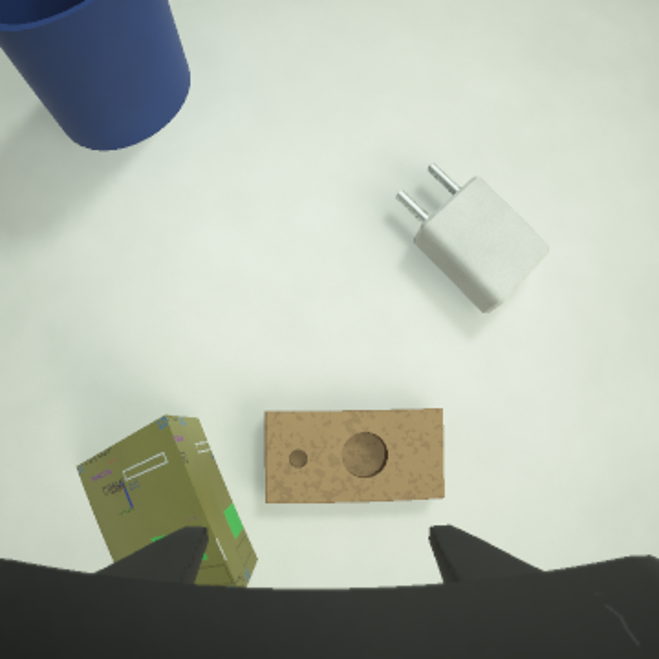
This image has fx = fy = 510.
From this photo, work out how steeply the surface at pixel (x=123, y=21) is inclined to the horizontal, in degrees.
90 deg
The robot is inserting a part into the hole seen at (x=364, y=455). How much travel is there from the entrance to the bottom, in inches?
0.3 inches
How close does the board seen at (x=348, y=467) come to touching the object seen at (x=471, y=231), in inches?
1.6 inches
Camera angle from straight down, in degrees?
11 deg
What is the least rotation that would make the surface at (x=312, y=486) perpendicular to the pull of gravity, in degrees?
0 deg
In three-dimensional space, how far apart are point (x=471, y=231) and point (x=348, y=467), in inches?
3.8 inches
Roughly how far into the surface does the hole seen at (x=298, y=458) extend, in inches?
0.2 inches
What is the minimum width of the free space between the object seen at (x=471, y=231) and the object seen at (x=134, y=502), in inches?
4.2 inches
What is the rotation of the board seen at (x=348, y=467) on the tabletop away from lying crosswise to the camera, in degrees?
1 deg
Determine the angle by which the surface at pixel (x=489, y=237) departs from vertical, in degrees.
90 deg
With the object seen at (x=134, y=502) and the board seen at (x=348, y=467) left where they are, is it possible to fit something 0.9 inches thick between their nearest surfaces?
No
